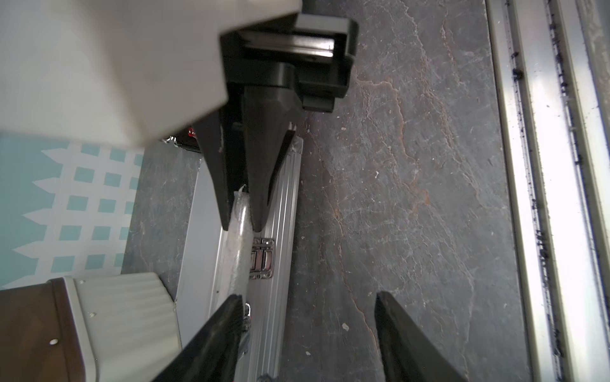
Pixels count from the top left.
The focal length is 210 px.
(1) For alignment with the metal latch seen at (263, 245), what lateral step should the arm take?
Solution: 3.3 cm left, roughly.
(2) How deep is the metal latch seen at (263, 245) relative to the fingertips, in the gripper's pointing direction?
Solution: Around 5.8 cm forward.
